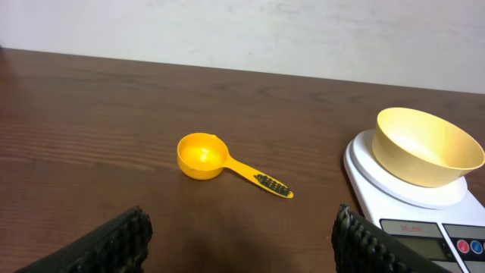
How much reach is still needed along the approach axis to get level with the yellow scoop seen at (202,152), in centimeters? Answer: around 22cm
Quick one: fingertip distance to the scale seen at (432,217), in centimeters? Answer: around 28cm
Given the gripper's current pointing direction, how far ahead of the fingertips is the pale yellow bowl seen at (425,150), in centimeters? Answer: around 23cm
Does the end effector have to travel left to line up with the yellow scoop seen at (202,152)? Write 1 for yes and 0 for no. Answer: 1
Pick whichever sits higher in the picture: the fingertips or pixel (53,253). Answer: the fingertips
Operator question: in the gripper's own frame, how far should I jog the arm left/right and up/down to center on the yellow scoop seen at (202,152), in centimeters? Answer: 6cm to the left and 9cm down
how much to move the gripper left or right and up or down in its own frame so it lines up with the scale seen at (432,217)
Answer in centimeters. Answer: 21cm to the right and 13cm down
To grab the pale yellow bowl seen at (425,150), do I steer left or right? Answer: right
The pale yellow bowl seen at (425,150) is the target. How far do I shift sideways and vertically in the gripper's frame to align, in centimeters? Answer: 25cm to the right and 10cm down
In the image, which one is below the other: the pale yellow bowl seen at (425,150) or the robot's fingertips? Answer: the robot's fingertips
